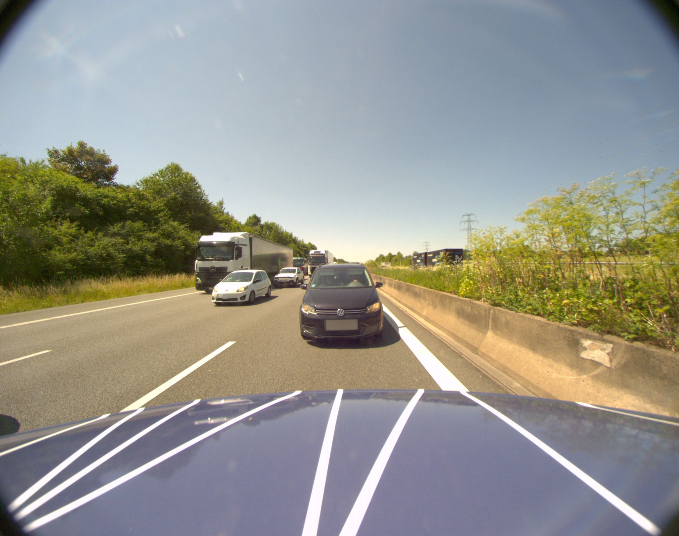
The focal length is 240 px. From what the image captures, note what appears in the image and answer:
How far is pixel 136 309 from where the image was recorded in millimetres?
10152

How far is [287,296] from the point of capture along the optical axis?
1384cm

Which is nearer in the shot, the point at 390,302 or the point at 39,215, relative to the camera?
the point at 390,302

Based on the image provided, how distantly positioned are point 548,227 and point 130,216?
2982 cm

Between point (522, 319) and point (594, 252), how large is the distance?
4.20 ft

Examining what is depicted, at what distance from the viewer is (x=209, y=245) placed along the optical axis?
14.4 meters

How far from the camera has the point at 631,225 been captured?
2.23 meters

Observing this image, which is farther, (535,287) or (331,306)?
(331,306)

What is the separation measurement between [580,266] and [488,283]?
5.54 ft

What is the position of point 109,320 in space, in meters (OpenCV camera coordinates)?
(-7.78, 1.69, 8.01)

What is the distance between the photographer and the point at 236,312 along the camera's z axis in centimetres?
918

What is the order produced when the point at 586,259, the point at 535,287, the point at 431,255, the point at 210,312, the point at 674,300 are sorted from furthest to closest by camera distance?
the point at 431,255, the point at 210,312, the point at 535,287, the point at 586,259, the point at 674,300

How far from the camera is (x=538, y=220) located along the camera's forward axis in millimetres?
3409

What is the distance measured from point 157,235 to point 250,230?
104 feet

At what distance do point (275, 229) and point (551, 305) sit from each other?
7520cm

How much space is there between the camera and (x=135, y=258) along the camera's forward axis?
1987 centimetres

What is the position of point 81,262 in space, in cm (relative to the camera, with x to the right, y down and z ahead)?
(-1675, -52, 1540)

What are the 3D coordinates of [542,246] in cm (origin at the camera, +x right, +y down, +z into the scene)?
(271, -32, 320)

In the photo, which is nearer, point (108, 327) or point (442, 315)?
point (442, 315)

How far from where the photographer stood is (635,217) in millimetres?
2403

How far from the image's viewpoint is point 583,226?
2915 mm

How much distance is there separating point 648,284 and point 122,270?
25.7m

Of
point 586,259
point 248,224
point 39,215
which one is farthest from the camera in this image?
point 248,224
